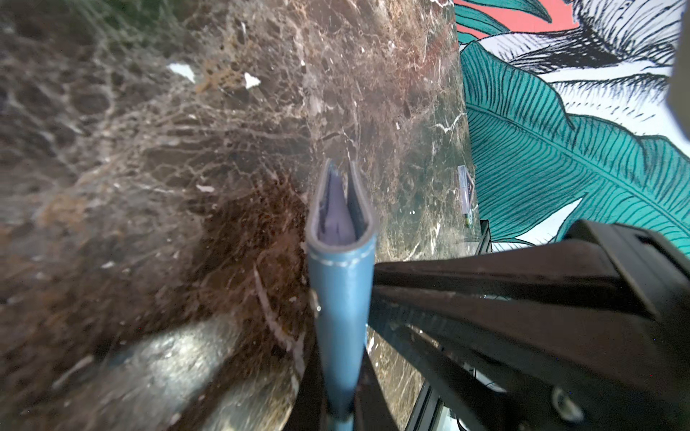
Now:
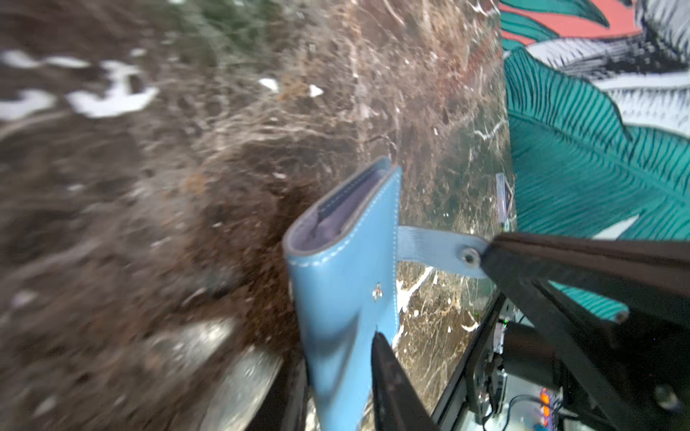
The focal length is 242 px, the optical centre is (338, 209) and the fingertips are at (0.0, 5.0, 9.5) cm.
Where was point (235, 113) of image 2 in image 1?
[130, 109]
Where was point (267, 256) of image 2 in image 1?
[193, 295]
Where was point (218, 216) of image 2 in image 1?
[110, 252]
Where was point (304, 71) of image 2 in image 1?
[233, 56]
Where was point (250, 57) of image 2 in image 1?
[150, 34]
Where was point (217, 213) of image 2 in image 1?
[107, 248]
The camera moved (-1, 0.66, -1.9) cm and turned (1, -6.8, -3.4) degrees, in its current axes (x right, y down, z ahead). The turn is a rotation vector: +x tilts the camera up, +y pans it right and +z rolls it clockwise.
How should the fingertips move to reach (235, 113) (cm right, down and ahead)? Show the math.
Same point in image 1: (130, 109)
Lens distortion: small
Without the rotation = (130, 109) rotated by (-1, 6.8, 3.4) degrees = (182, 112)
Parallax in x = 182 - 235 = -53 px
Pixels from centre = 182 - 338 = -156 px
Depth = (focal length * move right - pixels from centre * move ahead) / parallax = (242 * (-1) - (-156) * (-1.9)) / (-53) = (-242 - 296.4) / (-53) = -538.4 / (-53) = 10.2 cm
Right of the camera: about -4.3 cm
Down from the camera: about -3.8 cm
From the fingertips = (right, down, depth) - fingertips = (-4.3, -3.8, 10.2) - (0.0, 5.0, 9.5) = (-4.3, -8.8, 0.7) cm
Between the fingers? no
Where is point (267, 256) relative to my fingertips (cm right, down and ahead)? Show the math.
Same point in image 1: (193, 295)
Lens distortion: small
Without the rotation = (193, 295) rotated by (-1, 6.8, 3.4) degrees = (224, 287)
Parallax in x = 224 - 267 = -43 px
Pixels from centre = 224 - 338 = -114 px
Depth = (focal length * move right - pixels from centre * move ahead) / parallax = (242 * (-1) - (-114) * (-1.9)) / (-43) = (-242 - 216.6) / (-43) = -458.6 / (-43) = 10.7 cm
Right of the camera = (x - centre x) * depth / focal length = (267 - 338) * 10.7 / 242 = -3.1 cm
Down from the camera = (y - centre y) * depth / focal length = (256 - 209) * 10.7 / 242 = 2.1 cm
From the fingertips = (right, down, depth) - fingertips = (-3.1, 2.1, 10.7) - (0.0, 5.0, 9.5) = (-3.1, -2.9, 1.2) cm
Between the fingers? no
